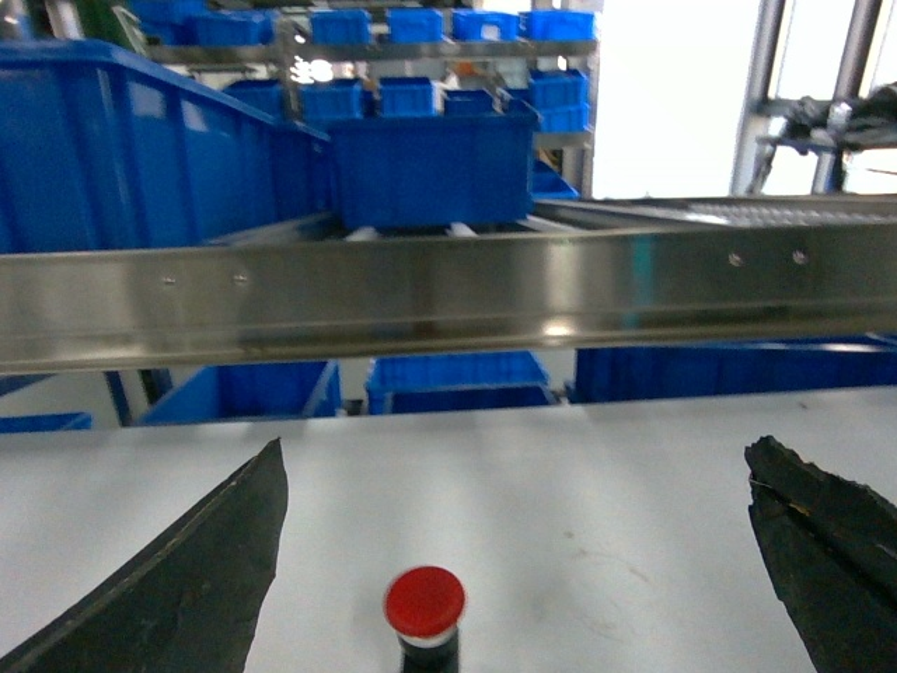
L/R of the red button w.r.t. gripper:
Left.
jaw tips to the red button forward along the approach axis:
9 cm.
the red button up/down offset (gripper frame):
Down: 16 cm.
